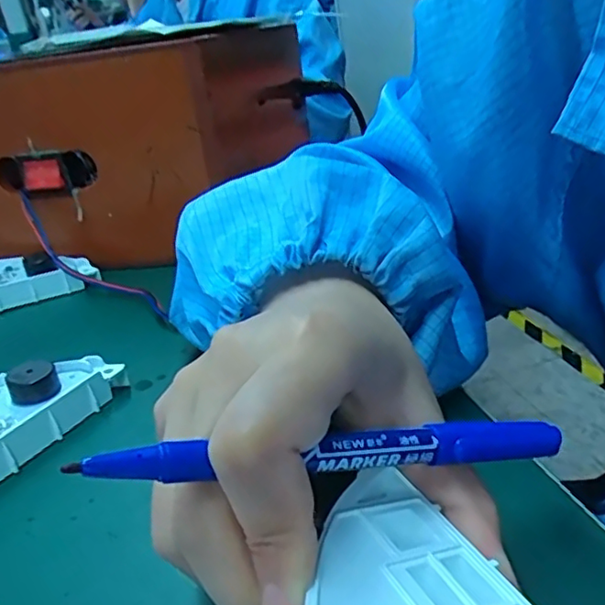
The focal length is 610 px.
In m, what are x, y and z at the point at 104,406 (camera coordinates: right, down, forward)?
(-0.094, 0.049, 0.289)

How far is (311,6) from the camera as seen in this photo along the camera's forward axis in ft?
3.20

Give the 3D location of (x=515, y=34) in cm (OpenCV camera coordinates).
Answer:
(9.4, -11.8, 26.9)

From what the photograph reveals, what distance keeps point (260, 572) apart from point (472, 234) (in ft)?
0.77

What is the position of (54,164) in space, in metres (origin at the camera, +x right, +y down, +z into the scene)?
(-0.175, -0.097, 0.432)

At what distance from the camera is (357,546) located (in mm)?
147

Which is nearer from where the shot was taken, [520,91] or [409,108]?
[520,91]

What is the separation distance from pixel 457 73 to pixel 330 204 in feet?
0.36

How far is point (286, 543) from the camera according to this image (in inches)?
5.16

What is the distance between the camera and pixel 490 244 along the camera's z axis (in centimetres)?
32.2

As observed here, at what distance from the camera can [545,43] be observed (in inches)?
10.62

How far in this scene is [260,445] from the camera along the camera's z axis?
0.13 m

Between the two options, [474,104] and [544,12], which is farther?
[474,104]

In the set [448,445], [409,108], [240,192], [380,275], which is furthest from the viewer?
[409,108]

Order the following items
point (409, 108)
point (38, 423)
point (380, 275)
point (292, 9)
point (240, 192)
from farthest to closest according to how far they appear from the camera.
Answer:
point (292, 9), point (409, 108), point (240, 192), point (38, 423), point (380, 275)

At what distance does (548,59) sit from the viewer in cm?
27.2

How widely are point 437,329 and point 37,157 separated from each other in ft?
1.10

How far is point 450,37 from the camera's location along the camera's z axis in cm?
30.4

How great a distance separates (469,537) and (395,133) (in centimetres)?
24.9

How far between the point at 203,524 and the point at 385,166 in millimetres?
261

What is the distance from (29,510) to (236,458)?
0.472 ft

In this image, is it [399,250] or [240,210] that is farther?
[240,210]

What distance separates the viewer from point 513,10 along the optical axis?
10.47 inches
